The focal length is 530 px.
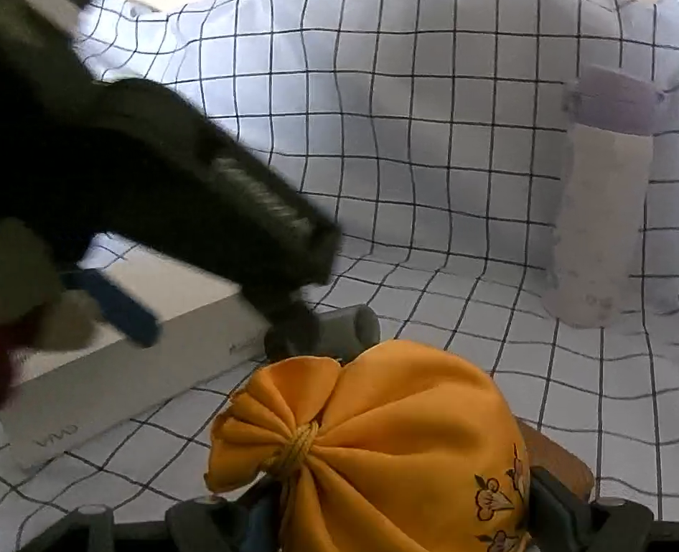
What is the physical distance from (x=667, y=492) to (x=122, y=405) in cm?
28.8

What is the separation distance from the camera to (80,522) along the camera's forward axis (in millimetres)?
76

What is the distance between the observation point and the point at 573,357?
1.051ft

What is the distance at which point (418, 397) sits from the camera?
0.362ft

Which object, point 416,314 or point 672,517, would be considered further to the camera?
point 416,314

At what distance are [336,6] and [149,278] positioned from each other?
0.940 ft

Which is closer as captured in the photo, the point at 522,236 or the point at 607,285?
the point at 607,285

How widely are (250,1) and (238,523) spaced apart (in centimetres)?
47.5

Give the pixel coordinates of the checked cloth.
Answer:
(472, 160)

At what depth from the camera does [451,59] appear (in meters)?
0.41

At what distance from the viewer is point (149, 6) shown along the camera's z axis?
1.735ft

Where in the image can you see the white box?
(128, 375)

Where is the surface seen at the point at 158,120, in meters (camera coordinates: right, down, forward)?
(-0.042, -0.036, 0.115)

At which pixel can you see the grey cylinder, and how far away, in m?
(343, 325), 0.290 m

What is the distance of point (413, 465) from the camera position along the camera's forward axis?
0.328 ft

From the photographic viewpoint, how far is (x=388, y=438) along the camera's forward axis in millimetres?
106

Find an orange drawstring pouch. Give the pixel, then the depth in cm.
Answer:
(393, 483), 9.9 cm

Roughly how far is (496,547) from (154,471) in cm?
19.6

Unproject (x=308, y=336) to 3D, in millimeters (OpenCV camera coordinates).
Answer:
(-10, 20, 176)

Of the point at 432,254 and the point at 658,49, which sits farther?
the point at 432,254

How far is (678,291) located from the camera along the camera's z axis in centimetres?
36.2
